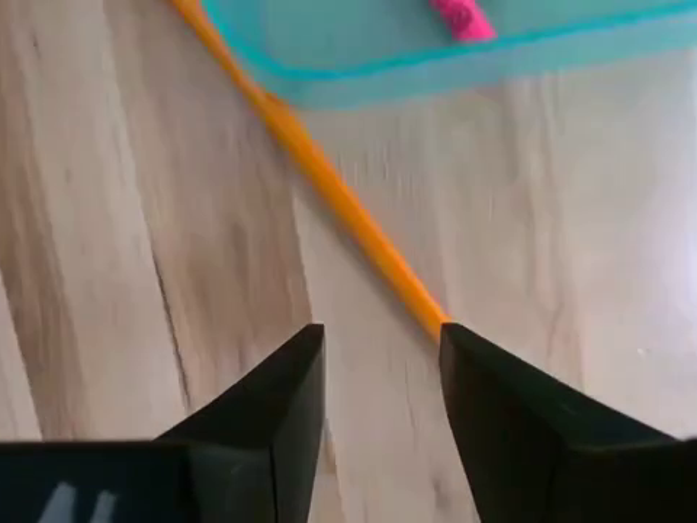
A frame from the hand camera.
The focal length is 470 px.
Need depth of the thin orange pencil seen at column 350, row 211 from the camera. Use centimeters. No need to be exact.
Approx. 15 centimetres
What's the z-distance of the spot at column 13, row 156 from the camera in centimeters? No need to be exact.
Approx. 14 centimetres
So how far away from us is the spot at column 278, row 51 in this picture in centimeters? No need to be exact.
Approx. 14 centimetres
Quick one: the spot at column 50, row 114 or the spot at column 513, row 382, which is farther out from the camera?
The spot at column 50, row 114
